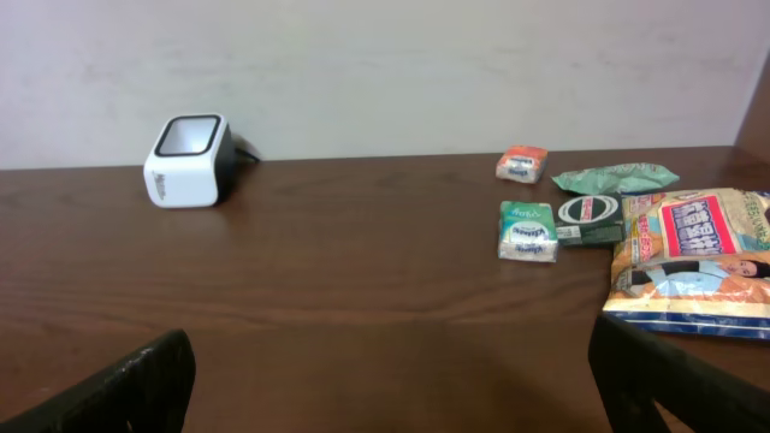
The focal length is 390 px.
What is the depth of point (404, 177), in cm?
54.9
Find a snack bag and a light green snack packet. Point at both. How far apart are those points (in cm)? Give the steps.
Snack bag: pixel (522, 161), depth ~ 51.8 cm
Light green snack packet: pixel (627, 178), depth ~ 47.8 cm
Offset across the image ~ 11.9 cm
Depth offset = 51.8 - 47.8 = 4.0 cm
Total distance = sqrt(offset across the image**2 + depth offset**2) = sqrt(11.9**2 + 4.0**2) = 12.6 cm
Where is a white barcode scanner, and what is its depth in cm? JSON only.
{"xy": [190, 160], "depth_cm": 46.9}
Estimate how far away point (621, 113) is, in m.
0.587
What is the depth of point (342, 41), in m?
0.532
